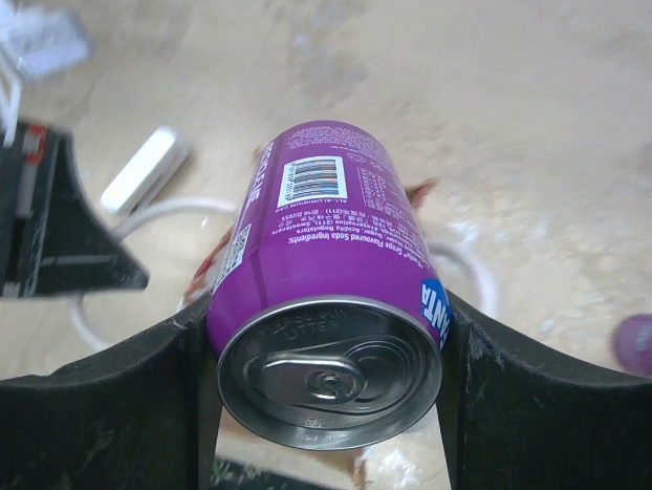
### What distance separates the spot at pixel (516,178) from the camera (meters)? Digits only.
0.435

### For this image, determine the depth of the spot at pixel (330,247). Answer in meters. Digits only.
0.101

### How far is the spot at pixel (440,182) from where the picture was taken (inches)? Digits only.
17.3

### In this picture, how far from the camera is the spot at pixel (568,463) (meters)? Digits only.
0.063

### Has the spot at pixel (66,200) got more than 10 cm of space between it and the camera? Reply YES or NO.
YES

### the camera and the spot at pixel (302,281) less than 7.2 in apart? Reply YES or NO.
YES

